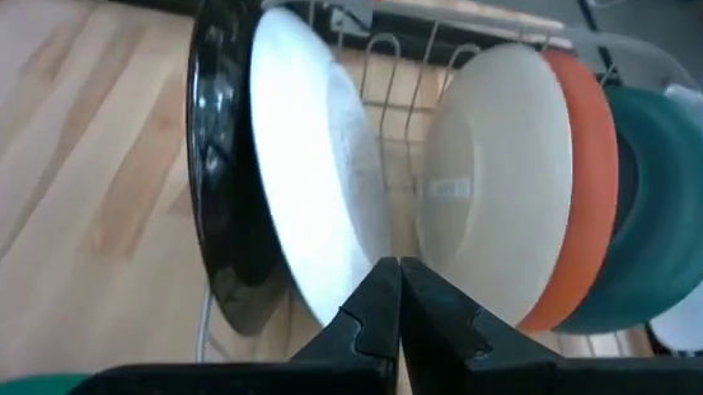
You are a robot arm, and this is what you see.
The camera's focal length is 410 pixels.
What's the distance from my viewpoint to pixel [392, 360]? approx. 6.1 cm
Work out whether pixel [31, 189] or pixel [698, 29] is the more distant one. pixel [698, 29]
pixel [167, 225] further than 27 cm from cam yes
depth of pixel [432, 301] approx. 7.8 cm
Distance of pixel [259, 45] from the lens? approx. 19.6 cm
